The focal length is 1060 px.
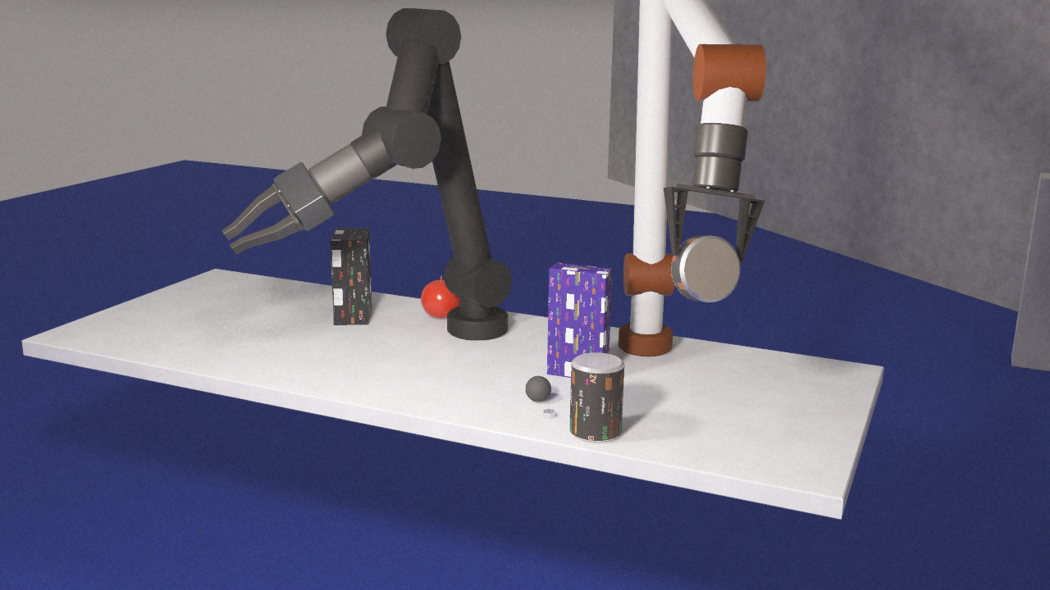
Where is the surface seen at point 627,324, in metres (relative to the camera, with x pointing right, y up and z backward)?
(0.180, -0.053, -1.872)

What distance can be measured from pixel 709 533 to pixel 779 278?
2.445 meters

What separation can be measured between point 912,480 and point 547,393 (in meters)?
1.740

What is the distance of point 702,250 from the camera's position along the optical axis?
1344 mm

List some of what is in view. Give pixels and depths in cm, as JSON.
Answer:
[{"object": "ball", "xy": [538, 388], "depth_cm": 160.0}]

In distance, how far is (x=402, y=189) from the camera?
22.090 ft

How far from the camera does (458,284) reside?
6.181 feet

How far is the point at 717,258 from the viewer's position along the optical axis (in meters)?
1.350

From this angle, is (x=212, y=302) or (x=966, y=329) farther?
(x=966, y=329)

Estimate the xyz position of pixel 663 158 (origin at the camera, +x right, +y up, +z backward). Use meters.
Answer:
(0.230, 0.227, -1.766)

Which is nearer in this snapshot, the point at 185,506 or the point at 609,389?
the point at 609,389

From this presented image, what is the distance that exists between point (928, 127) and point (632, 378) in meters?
3.555

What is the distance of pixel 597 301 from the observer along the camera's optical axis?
5.466 feet

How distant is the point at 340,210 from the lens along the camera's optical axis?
20.142 ft

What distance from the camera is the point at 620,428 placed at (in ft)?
4.914

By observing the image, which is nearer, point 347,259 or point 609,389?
point 609,389

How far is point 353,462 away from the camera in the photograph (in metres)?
3.010

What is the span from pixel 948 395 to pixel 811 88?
2280mm
